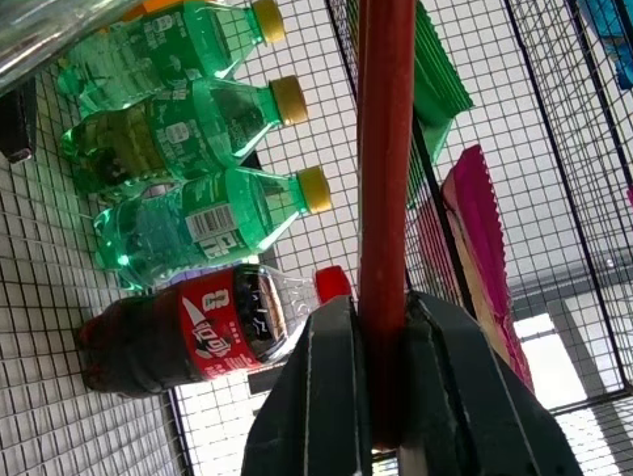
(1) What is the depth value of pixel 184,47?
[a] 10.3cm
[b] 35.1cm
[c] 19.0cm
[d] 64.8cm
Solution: [b]
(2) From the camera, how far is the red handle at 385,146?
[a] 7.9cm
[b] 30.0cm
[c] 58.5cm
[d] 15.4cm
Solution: [a]
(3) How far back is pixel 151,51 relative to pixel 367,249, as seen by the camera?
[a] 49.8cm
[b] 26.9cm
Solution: [b]
